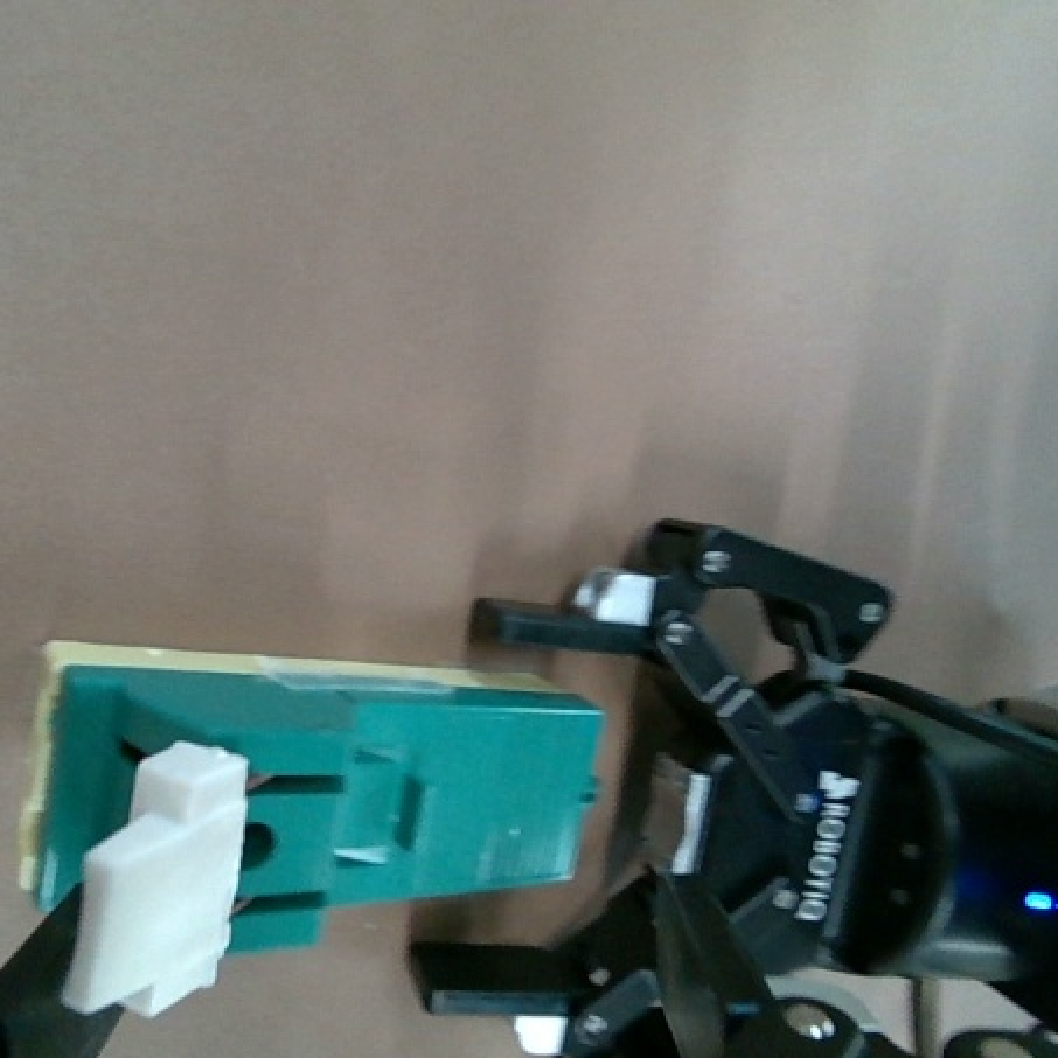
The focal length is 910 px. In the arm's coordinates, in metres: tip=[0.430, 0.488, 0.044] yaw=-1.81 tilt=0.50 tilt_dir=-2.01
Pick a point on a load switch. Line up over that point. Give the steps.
Load switch: pixel (367, 792)
Going straight down, the gripper lands at: (356, 850)
Offset right in the image ~ 0.003 m
Offset up in the image ~ 0.011 m
Image right, in the arm's axes = (cos(yaw), sin(yaw)) = (cos(-1.81), sin(-1.81)) = (-0.237, -0.972)
Image up, in the arm's axes = (-sin(yaw), cos(yaw)) = (0.972, -0.237)
Move = offset right * image right + offset up * image up = 0.003 * (-0.237, -0.972) + 0.011 * (0.972, -0.237) = (0.010, -0.006) m
New position = tip + move = (0.430, 0.488) + (0.010, -0.006) = (0.440, 0.482) m
Distance to move = sqrt(0.010**2 + (-0.006)**2) = 0.012 m
Lined up before moving (within 0.02 m)? 0.012 < 0.02, so yes
